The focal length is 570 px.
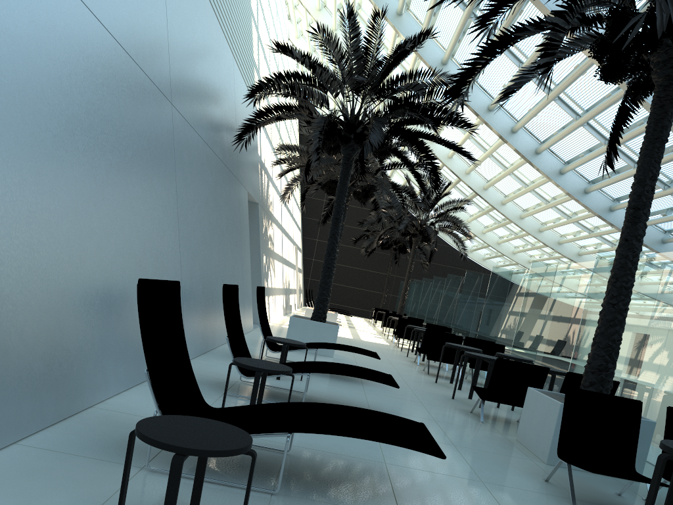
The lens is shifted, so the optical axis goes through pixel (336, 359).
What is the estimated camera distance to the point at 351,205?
35.7 m

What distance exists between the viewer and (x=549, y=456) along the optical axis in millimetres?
5836

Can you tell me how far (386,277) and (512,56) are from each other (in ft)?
63.2

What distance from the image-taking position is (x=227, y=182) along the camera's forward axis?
10.9m

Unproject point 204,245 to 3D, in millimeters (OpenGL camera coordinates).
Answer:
(-2041, 1758, -8873)

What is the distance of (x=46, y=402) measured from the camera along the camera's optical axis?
156 inches

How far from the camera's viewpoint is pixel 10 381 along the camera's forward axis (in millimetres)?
3520

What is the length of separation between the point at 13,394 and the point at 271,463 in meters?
1.72

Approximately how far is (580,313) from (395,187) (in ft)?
28.1

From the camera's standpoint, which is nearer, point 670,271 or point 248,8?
point 670,271

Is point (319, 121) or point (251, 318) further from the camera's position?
point (251, 318)

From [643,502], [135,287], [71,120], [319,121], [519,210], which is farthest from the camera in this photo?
[519,210]

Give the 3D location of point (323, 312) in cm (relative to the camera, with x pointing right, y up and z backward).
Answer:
(-28, 96, -1185)

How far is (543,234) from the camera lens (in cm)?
2348

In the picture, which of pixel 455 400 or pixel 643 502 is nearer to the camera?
pixel 643 502

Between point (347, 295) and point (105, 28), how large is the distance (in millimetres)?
31355

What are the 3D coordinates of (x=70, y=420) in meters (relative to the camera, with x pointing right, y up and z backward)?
(-1.96, -0.45, -4.21)

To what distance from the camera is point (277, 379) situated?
7.66 meters

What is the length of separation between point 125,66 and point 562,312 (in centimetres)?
817

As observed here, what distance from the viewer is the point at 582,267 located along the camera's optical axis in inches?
395

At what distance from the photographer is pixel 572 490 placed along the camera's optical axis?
466cm

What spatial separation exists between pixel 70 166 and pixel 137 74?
217cm

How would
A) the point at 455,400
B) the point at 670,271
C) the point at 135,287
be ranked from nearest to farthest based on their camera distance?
the point at 135,287 < the point at 670,271 < the point at 455,400
